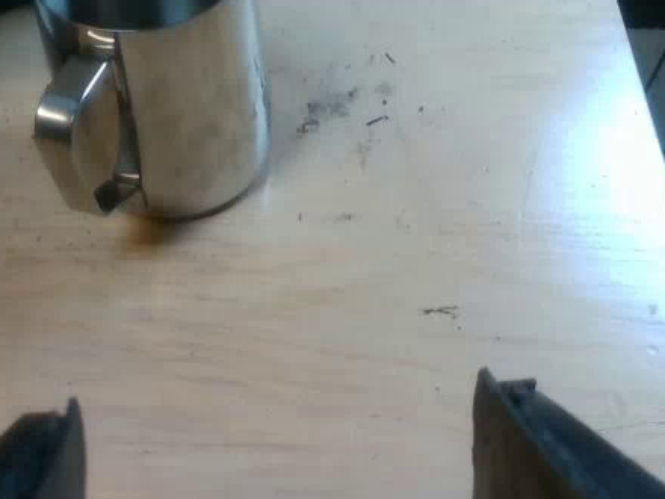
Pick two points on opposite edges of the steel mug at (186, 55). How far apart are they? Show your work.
Real size ≈ 7.3 cm
Opposite edges: (49, 60), (261, 53)
Size in pixels = √((261 − 49)² + (60 − 53)²) = 212 px
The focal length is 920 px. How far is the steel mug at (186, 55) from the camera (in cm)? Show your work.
Distance from the camera = focal length × real size ÷ size in pixels = 920 × 7.3 ÷ 212 = 31.7 cm
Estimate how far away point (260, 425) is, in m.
0.300
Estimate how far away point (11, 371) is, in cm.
31.6
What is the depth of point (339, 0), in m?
0.422
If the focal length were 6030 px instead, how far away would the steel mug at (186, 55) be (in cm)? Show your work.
Distance from the camera = focal length × real size ÷ size in pixels = 6030 × 7.3 ÷ 212 = 207.6 cm
